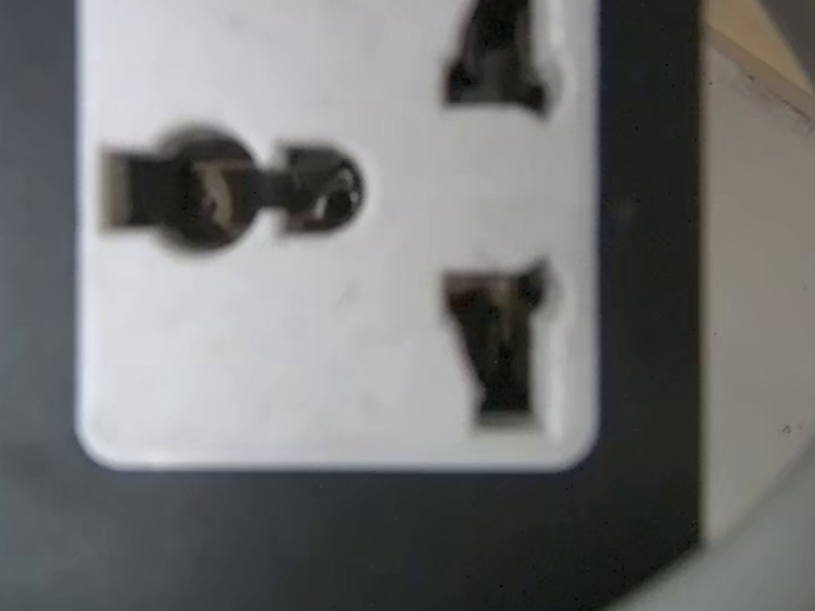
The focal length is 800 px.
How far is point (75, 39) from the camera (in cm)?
6.0
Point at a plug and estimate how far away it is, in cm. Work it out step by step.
Position in the image: (336, 71)
Edges: (80, 188), (597, 189)
Size in pixels = √((597 − 80)² + (189 − 188)²) = 517 px
True size ≈ 3.8 cm
Distance from the camera = focal length × true size / size in pixels = 800 × 3.8 / 517 = 5.9 cm
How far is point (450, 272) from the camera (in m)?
0.06
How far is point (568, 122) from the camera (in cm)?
5.9
